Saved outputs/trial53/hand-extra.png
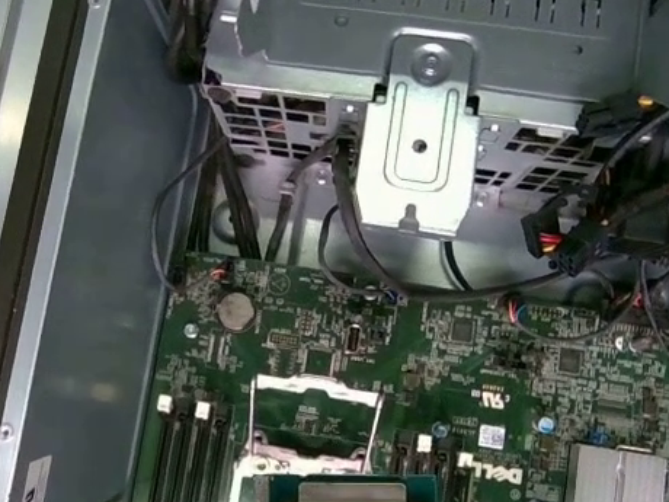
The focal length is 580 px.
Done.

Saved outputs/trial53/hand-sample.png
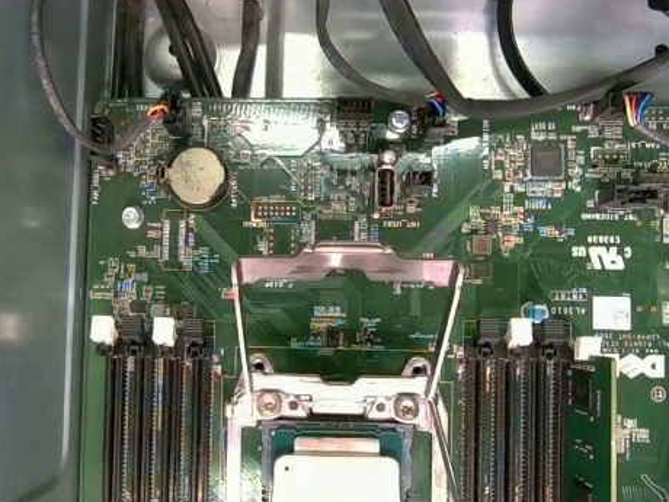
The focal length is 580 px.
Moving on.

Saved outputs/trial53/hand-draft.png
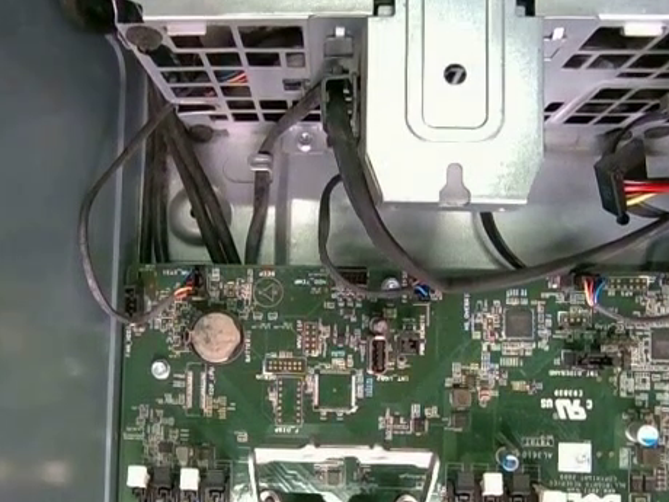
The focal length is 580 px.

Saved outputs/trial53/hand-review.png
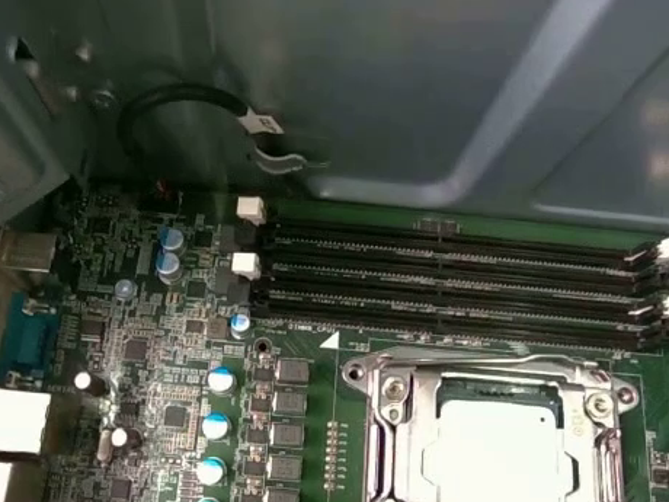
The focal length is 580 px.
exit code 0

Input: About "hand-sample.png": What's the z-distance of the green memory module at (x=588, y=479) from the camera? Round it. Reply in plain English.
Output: Its depth is about 7 in.
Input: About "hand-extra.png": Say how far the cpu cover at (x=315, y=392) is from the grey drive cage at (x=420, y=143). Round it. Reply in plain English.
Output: ~6 in
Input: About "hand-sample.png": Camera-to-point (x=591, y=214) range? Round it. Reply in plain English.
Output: Estimated at 8 in.
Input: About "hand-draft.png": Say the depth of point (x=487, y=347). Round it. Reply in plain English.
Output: That's 9 in.
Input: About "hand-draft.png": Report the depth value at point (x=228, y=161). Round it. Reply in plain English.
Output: I'd estimate 10 in.
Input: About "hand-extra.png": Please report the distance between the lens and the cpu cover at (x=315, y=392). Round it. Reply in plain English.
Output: Looks like 12 in.
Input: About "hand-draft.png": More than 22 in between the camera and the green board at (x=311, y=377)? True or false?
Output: false
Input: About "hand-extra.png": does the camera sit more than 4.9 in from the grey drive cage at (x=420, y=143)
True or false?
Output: true
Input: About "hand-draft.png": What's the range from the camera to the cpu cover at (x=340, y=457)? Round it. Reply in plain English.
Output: The camera is 9 in from the cpu cover at (x=340, y=457).
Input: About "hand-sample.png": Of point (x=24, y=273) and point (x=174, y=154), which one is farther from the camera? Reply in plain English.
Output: Point (x=174, y=154), by depth.
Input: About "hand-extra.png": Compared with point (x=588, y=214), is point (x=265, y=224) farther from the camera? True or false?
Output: true
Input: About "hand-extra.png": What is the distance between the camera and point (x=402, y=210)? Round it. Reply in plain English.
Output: About 10 in.
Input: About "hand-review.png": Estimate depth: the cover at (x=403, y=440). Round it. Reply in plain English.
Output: Maybe 7 in.
